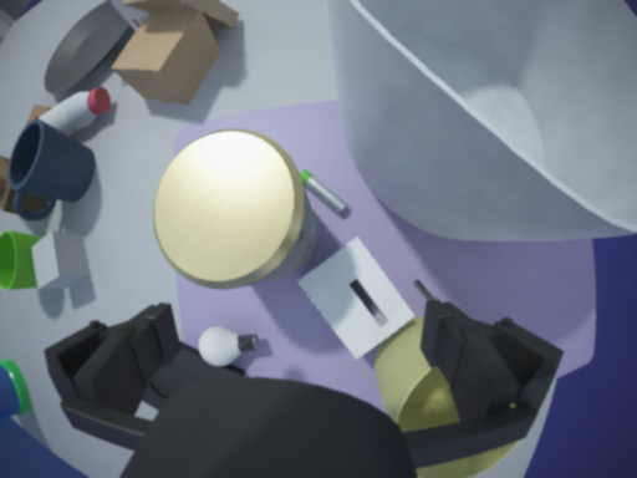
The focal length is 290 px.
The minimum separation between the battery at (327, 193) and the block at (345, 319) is 2.3 cm.
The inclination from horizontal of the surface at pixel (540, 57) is 85°.
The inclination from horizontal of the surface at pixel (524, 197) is 88°.
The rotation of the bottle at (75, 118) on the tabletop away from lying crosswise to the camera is 8°.
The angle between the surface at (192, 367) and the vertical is 90°.
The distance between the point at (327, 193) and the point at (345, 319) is 9.4 cm.
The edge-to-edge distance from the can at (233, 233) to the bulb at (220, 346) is 4.1 cm.
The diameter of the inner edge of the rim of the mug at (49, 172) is 6.2 cm.
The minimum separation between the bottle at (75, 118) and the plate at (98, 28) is 2.7 cm.
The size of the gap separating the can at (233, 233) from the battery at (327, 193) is 0.8 cm.
